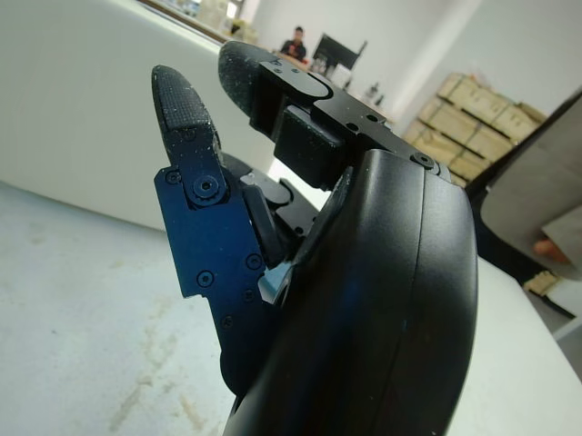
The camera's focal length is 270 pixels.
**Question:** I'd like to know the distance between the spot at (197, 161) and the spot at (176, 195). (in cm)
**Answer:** ~1.1 cm

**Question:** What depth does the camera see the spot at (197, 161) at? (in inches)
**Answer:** ~2.9 in

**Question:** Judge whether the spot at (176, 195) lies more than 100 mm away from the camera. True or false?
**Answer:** False

